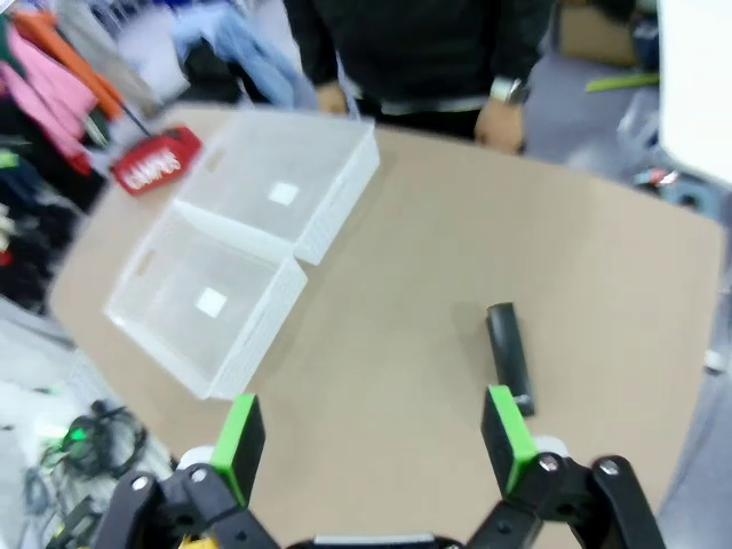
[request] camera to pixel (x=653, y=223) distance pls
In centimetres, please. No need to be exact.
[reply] Estimated at 44 centimetres.
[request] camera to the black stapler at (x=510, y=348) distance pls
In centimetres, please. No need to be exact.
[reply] Estimated at 39 centimetres.
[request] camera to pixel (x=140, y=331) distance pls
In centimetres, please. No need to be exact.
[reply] Estimated at 59 centimetres.
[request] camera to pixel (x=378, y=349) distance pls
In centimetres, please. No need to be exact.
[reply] Estimated at 49 centimetres.
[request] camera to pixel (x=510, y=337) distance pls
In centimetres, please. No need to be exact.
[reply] Estimated at 39 centimetres.
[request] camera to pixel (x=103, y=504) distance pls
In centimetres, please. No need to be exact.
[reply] Estimated at 65 centimetres.
